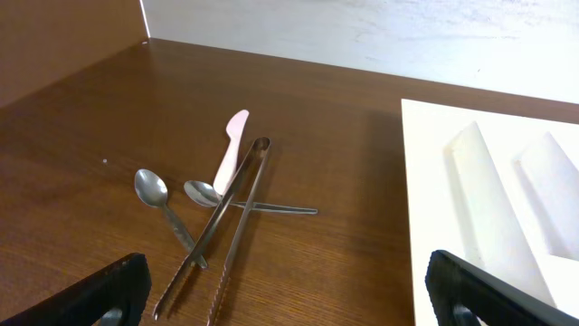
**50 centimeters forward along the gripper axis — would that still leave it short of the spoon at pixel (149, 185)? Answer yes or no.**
no

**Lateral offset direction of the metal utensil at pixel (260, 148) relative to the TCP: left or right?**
left

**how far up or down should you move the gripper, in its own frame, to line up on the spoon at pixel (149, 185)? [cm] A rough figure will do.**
down: 8 centimeters

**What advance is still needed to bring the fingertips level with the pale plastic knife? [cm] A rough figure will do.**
about 33 centimeters

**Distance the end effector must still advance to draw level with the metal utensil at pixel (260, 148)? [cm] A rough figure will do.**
about 28 centimeters

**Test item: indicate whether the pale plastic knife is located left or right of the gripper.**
left

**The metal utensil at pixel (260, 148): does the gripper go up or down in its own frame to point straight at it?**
down

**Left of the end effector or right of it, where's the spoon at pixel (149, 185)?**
left

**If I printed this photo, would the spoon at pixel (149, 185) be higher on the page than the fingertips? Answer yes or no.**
yes

